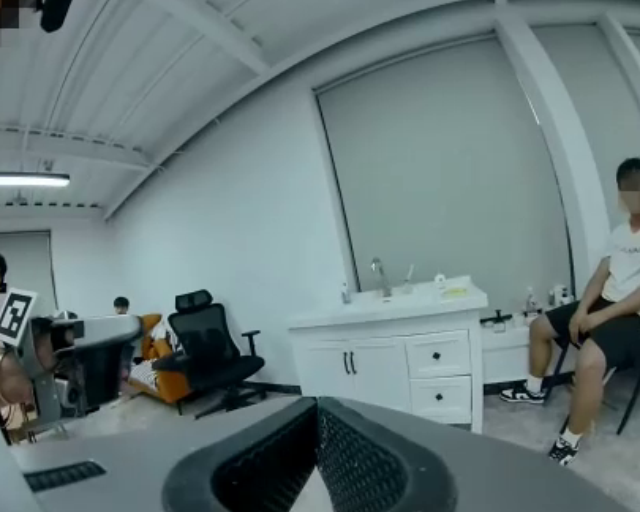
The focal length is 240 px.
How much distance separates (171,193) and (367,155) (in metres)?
2.30

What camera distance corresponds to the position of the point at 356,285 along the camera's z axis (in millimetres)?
1787

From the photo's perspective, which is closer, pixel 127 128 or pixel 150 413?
pixel 150 413

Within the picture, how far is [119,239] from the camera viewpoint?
11.098ft

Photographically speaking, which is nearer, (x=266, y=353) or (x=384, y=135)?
(x=384, y=135)

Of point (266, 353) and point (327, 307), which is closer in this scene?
point (327, 307)

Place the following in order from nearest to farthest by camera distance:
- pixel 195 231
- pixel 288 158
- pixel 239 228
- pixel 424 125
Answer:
pixel 424 125
pixel 288 158
pixel 239 228
pixel 195 231

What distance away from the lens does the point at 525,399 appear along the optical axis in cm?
99.9

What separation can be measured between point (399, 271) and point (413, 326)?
707 millimetres

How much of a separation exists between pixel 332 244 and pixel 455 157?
1.06m

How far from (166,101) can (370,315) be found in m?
2.65

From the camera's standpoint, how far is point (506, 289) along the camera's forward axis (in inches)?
53.20

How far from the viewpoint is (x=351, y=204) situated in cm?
181.8

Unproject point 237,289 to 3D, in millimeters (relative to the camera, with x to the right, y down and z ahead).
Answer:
(-754, 304, 2098)

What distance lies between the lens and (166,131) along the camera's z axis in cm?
232.6

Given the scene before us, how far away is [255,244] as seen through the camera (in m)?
2.00

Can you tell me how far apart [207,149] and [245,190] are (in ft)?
2.60

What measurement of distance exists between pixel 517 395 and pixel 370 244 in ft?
4.62

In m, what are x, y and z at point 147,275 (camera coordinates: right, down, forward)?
(-2.411, 0.231, 2.897)

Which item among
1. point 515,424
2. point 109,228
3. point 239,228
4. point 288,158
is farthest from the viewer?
point 109,228

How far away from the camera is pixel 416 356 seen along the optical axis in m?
1.00

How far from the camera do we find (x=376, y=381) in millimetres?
1079

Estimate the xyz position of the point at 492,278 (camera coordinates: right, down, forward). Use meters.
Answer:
(1.150, 0.130, 1.395)
